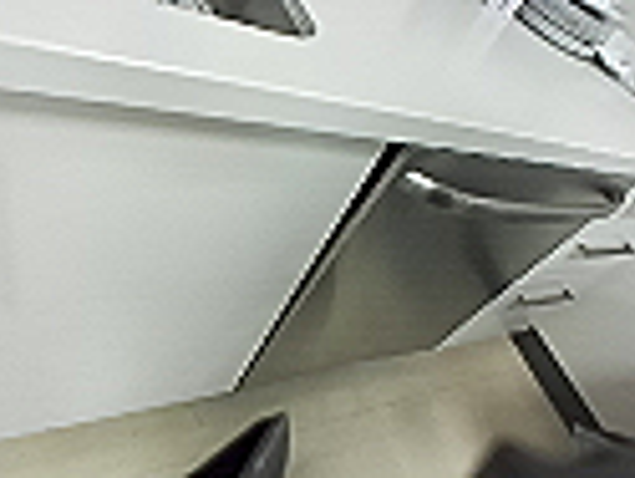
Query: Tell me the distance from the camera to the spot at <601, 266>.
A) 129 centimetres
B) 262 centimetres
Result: A
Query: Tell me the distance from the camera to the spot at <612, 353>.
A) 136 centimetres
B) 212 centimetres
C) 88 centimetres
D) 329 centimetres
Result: A
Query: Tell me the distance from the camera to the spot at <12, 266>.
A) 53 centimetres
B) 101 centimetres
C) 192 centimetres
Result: A
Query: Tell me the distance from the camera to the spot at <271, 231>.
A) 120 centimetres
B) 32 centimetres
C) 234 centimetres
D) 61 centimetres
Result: D
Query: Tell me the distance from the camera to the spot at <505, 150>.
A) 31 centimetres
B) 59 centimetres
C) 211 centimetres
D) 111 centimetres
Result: B
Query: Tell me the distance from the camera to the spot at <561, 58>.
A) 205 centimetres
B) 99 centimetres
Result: B
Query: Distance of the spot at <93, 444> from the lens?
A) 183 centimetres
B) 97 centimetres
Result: B
